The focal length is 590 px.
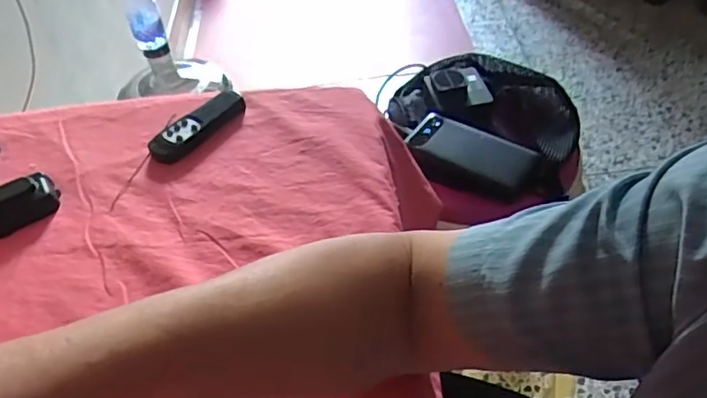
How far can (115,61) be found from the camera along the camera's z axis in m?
1.362

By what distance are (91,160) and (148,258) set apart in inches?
6.43

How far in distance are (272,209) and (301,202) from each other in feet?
0.090

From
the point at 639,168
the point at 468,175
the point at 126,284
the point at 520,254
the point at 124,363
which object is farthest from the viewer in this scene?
the point at 639,168

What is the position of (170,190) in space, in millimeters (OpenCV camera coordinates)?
(-177, -8, 572)

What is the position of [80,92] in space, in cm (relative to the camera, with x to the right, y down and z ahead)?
(-61.0, -23.8, 131.7)

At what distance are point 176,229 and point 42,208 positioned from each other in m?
0.137

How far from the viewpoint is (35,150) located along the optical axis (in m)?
0.631

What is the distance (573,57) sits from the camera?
2.146 meters

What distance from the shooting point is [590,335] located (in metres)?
0.299

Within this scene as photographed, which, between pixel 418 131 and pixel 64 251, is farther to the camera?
pixel 418 131

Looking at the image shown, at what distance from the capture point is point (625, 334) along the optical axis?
29.1 cm

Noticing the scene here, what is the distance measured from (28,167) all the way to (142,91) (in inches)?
33.22

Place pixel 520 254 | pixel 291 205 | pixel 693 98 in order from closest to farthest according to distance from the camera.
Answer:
pixel 520 254 < pixel 291 205 < pixel 693 98

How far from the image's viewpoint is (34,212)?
55.9 centimetres

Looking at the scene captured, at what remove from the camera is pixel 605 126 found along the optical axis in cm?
180.4

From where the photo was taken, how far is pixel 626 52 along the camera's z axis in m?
2.141

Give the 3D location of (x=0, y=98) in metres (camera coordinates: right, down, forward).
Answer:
(-0.657, -0.187, 1.098)

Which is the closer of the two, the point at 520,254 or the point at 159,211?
the point at 520,254

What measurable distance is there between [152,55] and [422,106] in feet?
2.452

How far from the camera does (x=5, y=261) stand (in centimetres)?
52.8

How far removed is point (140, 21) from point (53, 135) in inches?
28.17

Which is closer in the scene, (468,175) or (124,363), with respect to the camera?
(124,363)
